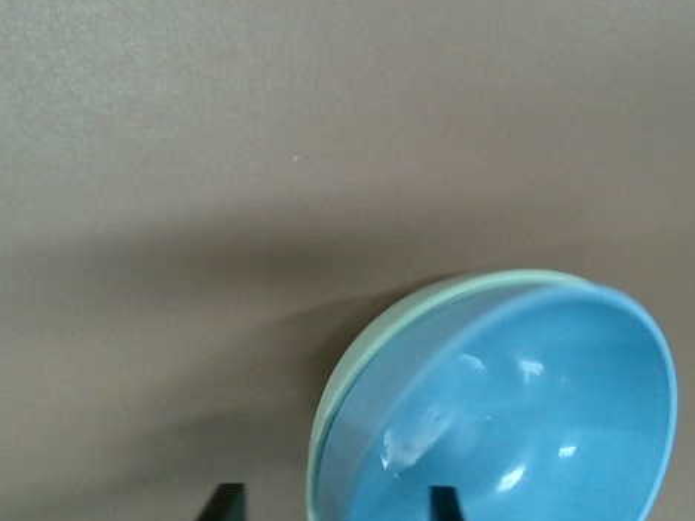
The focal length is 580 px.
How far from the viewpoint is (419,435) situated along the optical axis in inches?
8.60

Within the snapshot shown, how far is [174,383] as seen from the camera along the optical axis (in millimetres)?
207

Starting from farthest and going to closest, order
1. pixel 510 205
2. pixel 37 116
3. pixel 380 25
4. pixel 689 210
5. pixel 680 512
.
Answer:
pixel 680 512 → pixel 689 210 → pixel 510 205 → pixel 380 25 → pixel 37 116

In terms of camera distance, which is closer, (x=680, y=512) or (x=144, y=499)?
(x=144, y=499)

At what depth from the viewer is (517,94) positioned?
22.0cm

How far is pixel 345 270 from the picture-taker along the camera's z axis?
0.707 ft

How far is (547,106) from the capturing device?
0.734 ft

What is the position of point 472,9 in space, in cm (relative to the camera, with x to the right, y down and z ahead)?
(4.5, -8.9, 20.9)

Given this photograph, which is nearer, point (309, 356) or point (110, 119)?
point (110, 119)

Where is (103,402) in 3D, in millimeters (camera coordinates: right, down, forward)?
(-86, 50, 202)

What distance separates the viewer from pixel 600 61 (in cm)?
22.6

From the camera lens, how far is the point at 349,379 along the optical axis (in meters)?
0.186

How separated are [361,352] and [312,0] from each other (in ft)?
0.385

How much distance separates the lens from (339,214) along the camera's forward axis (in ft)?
0.692

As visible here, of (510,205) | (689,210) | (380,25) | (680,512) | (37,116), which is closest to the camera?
(37,116)

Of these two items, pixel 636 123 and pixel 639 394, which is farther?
pixel 636 123

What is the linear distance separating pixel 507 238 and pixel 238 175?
107mm

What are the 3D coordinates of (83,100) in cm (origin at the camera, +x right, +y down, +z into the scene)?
(-8.1, -4.9, 18.4)

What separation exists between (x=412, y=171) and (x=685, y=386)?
0.179 metres

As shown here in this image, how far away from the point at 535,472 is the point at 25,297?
195mm

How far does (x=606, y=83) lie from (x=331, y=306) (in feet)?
0.460

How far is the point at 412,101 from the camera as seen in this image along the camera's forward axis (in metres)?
0.210

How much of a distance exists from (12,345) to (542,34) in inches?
8.53
